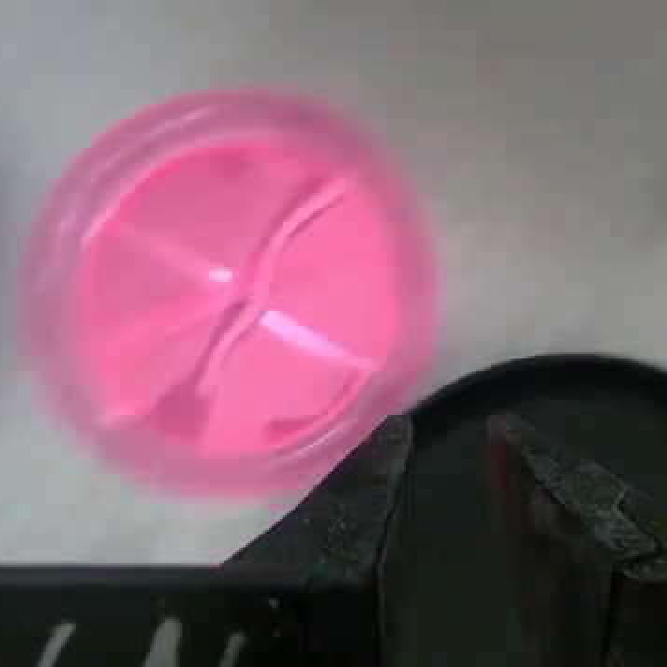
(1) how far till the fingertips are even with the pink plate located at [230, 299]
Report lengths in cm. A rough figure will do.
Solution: Still 14 cm.
